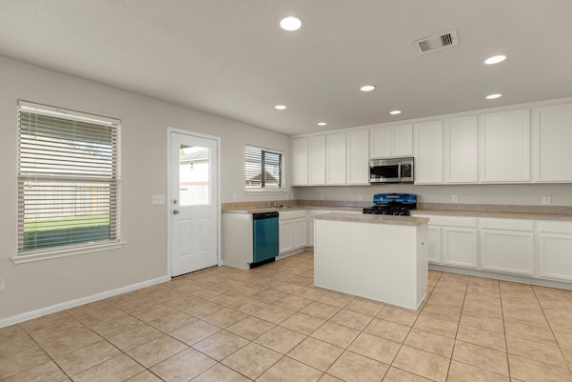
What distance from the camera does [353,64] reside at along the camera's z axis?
9.10 feet

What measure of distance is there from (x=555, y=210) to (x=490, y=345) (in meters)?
3.06

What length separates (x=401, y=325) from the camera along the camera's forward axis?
8.79 ft

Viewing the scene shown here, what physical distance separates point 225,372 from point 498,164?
4.49 meters

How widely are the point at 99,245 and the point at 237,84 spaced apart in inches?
95.2

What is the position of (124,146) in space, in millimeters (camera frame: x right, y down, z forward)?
(-1969, -547, 3535)

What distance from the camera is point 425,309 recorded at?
3.03 metres

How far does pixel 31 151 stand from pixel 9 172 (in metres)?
0.27

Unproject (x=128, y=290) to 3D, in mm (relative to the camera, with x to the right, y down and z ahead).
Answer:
(-1930, 1214, 3600)

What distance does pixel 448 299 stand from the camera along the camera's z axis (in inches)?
130

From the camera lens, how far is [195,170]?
445 centimetres

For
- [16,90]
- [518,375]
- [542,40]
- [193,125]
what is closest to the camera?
[518,375]

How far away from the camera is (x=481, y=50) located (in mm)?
2458

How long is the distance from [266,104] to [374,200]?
2691mm

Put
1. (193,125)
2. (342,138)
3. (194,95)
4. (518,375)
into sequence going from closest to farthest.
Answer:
1. (518,375)
2. (194,95)
3. (193,125)
4. (342,138)

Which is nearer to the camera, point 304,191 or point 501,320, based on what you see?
point 501,320

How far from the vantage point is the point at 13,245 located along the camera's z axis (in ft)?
9.03

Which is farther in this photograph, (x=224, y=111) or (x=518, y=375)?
(x=224, y=111)

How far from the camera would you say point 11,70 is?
2705 millimetres

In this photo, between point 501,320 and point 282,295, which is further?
point 282,295

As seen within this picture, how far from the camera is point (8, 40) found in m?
2.35

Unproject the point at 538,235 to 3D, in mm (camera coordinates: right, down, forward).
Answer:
(3255, 575, 3724)

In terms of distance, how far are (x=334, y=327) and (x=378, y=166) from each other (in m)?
3.35
